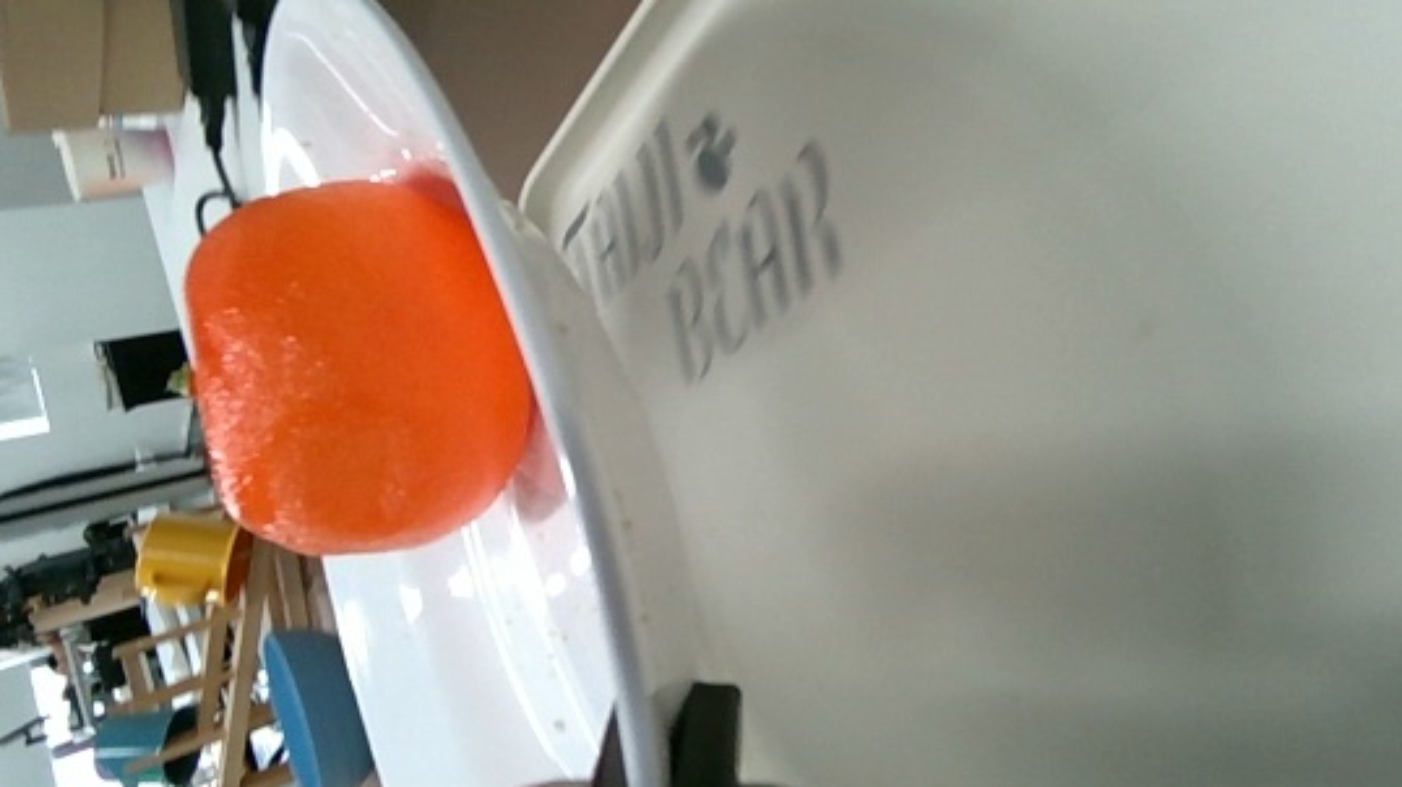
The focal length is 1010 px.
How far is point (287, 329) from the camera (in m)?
0.167
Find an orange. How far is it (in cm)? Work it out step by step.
Pixel: (363, 394)
Edges: (320, 188), (395, 548)
Span in the image = sqrt((395 - 320)**2 + (548 - 188)**2) = 368 px
Actual span ~ 6.4 cm
Distance = focal length * actual span / span in the image = 1010 * 6.4 / 368 = 17.6 cm
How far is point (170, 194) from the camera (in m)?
1.070
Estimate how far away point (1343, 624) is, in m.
0.154
